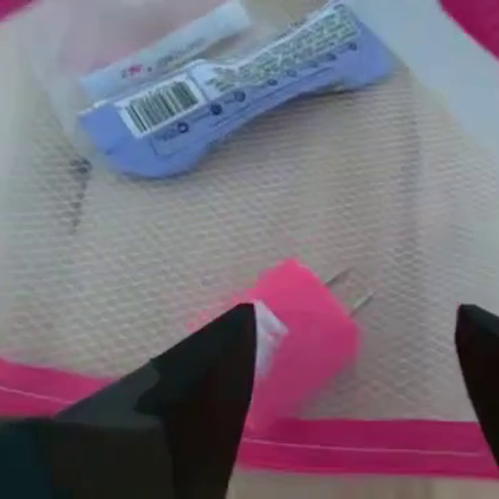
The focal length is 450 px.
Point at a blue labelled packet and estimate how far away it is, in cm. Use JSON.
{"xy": [225, 89], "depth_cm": 17.6}
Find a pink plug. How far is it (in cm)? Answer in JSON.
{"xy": [300, 333], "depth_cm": 15.1}
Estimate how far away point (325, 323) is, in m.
0.155
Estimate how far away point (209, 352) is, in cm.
7.7
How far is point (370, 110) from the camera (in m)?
0.205
